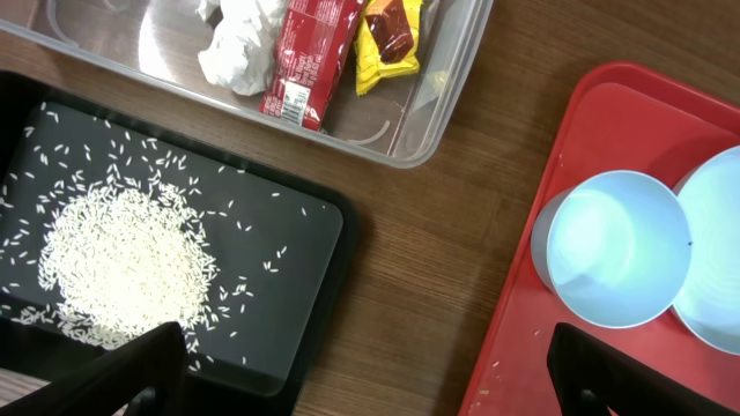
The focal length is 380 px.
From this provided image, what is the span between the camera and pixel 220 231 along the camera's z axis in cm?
28.9

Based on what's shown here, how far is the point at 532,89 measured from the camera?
0.319 meters

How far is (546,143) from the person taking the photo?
32.1 cm

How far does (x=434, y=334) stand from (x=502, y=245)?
95 millimetres

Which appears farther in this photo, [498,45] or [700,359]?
[700,359]

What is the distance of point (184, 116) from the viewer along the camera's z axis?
288 millimetres

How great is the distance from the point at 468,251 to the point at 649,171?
7.05 inches

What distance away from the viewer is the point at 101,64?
7.56 inches

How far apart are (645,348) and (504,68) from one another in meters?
0.279

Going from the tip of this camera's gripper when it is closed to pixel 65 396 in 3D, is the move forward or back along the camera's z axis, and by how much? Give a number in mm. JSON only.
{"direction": "back", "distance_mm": 35}

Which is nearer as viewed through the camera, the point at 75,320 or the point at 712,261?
the point at 75,320

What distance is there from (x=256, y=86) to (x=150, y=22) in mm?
104

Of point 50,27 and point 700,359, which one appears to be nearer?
point 50,27

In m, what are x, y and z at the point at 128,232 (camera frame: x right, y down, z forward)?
(-0.183, 0.018, 0.282)

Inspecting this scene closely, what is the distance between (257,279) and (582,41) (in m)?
0.339

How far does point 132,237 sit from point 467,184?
267 millimetres

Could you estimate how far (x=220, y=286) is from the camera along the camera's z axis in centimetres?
29.0

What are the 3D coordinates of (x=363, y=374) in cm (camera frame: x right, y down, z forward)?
(-0.6, 13.7, 30.9)

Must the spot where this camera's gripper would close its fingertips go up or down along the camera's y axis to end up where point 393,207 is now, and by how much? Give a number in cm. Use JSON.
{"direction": "up", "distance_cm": 3.5}

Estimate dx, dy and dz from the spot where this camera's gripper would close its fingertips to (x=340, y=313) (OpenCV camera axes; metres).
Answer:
(-0.024, 0.051, 0.210)

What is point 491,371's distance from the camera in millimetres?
317

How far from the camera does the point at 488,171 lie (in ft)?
1.037

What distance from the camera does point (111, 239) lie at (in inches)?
11.06

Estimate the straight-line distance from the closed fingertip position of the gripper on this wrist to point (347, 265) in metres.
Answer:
0.205

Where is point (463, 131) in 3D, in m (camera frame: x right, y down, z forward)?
(0.076, -0.065, 0.313)
